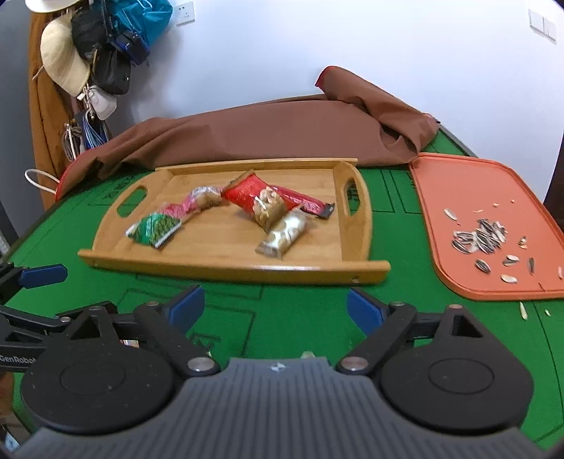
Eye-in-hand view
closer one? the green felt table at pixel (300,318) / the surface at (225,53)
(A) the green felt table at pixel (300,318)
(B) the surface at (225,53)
(A) the green felt table at pixel (300,318)
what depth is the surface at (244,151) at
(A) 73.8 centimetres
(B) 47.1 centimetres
(B) 47.1 centimetres
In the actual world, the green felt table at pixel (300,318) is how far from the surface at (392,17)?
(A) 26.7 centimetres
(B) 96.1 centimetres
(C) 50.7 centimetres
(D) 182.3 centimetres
(B) 96.1 centimetres
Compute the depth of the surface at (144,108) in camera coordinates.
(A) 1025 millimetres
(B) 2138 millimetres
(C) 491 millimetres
(A) 1025 millimetres
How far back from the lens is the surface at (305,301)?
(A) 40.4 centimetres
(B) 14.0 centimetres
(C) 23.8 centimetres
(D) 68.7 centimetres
(C) 23.8 centimetres
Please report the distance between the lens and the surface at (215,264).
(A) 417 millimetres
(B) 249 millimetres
(B) 249 millimetres
